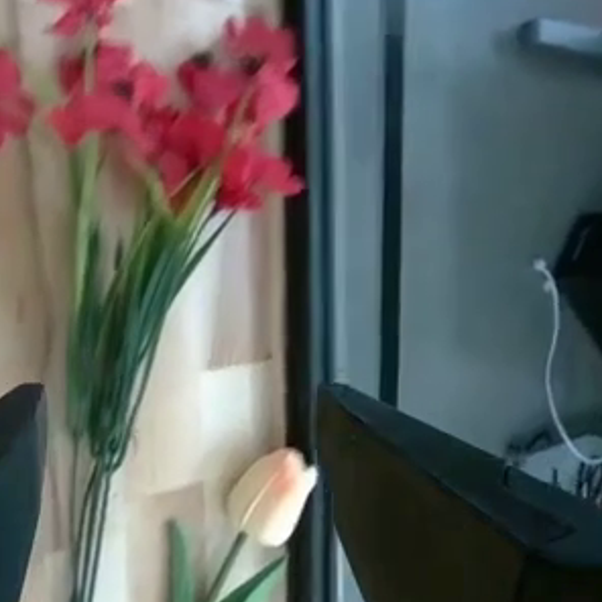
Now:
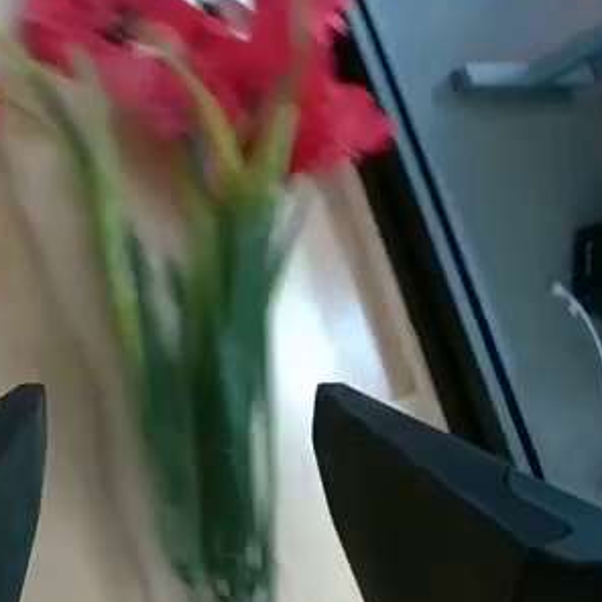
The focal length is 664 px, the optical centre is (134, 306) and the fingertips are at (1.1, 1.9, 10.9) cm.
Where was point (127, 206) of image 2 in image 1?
[100, 203]
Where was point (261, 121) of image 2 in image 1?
[195, 179]
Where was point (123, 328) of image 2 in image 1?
[75, 285]
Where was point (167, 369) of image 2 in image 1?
[95, 314]
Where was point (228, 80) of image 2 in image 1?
[182, 144]
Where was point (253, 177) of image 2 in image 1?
[177, 220]
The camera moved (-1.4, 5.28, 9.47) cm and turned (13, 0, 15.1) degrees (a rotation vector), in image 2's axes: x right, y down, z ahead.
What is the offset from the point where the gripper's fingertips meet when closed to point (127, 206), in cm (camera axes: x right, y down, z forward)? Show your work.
Match in image 1: (100, 203)
Lens distortion: small
Corrected for the turn = (100, 203) rotated by (-13, 0, -15.1) degrees = (95, 365)
Disparity in y = 365 - 206 = 159 px
Pixels from centre = 365 - 306 = 59 px
Depth = (focal length * move down - pixels from centre * move ahead) / disparity = (664 * 5.28 - 59 * 9.47) / 159 = (3505.92 - 558.73) / 159 = 2947.19 / 159 = 18.5 cm
Right of the camera = (x - centre x) * depth / focal length = (127 - 134) * 18.5 / 664 = -0.2 cm
Down from the camera = (y - centre y) * depth / focal length = (206 - 306) * 18.5 / 664 = -2.8 cm
Offset = (right, down, depth) - fingertips = (-0.2, -2.8, 18.5) - (1.1, 1.9, 10.9) = (-1.3, -4.7, 7.6) cm
Between the fingers? no
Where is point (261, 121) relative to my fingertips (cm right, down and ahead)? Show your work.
Match in image 1: (195, 179)
Lens distortion: small
Corrected for the turn = (195, 179) rotated by (-13, 0, -15.1) degrees = (179, 318)
Disparity in y = 318 - 121 = 197 px
Pixels from centre = 318 - 306 = 12 px
Depth = (focal length * move down - pixels from centre * move ahead) / disparity = (664 * 5.28 - 12 * 9.47) / 197 = (3505.92 - 113.64) / 197 = 3392.28 / 197 = 17.2 cm
Right of the camera = (x - centre x) * depth / focal length = (261 - 134) * 17.2 / 664 = 3.3 cm
Down from the camera = (y - centre y) * depth / focal length = (121 - 306) * 17.2 / 664 = -4.8 cm
Offset = (right, down, depth) - fingertips = (3.3, -4.8, 17.2) - (1.1, 1.9, 10.9) = (2.2, -6.7, 6.3) cm
Between the fingers? no
